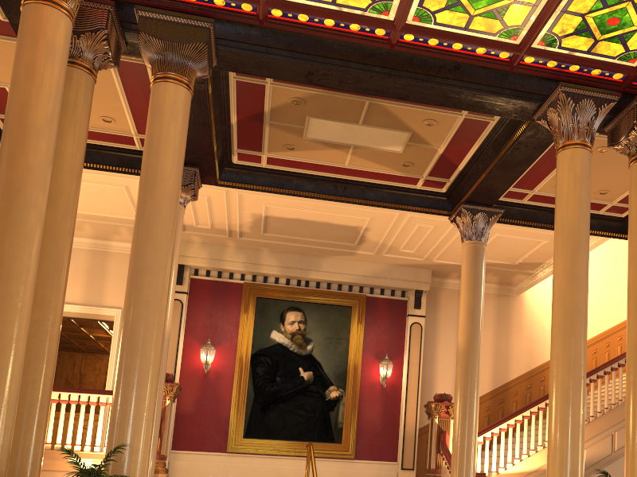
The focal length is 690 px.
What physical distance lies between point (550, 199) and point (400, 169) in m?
2.40

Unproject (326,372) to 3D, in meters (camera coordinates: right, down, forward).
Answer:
(0.17, 2.72, 14.07)

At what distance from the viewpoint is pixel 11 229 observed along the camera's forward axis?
5280 millimetres

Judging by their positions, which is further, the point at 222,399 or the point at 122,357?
the point at 222,399

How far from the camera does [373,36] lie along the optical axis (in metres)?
7.17

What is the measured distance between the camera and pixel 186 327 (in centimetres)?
1410

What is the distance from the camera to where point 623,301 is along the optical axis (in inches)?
612

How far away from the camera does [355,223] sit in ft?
40.9

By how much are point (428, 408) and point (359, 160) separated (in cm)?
391

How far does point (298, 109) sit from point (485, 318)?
8143 mm

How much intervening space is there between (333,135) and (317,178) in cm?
127

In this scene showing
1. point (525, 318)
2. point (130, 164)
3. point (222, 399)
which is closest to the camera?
point (130, 164)

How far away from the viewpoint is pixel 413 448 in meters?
13.6

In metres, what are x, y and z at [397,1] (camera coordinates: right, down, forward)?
(0.70, -2.08, 6.65)

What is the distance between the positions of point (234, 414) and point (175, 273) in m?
5.06

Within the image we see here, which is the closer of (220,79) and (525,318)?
(220,79)

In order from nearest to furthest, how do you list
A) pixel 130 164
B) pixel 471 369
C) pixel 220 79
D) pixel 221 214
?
pixel 220 79, pixel 471 369, pixel 130 164, pixel 221 214

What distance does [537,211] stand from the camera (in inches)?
420

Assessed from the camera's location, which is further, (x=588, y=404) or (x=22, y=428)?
(x=588, y=404)

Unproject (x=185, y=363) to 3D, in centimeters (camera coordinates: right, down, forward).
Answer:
(-258, 248, 1387)

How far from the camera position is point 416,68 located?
23.9 ft

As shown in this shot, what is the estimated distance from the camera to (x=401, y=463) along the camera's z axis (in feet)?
44.4

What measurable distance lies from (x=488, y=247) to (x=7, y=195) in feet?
30.7
